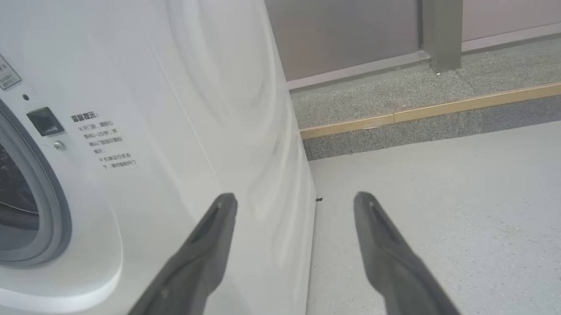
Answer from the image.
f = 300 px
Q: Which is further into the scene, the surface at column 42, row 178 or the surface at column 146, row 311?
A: the surface at column 42, row 178
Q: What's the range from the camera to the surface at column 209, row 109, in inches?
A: 11.9 in
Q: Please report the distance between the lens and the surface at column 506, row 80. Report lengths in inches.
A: 32.2 in
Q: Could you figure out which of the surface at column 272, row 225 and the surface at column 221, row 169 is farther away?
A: the surface at column 272, row 225
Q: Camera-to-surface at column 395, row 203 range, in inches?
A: 27.4 in
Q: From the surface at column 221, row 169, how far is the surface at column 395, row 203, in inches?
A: 20.4 in
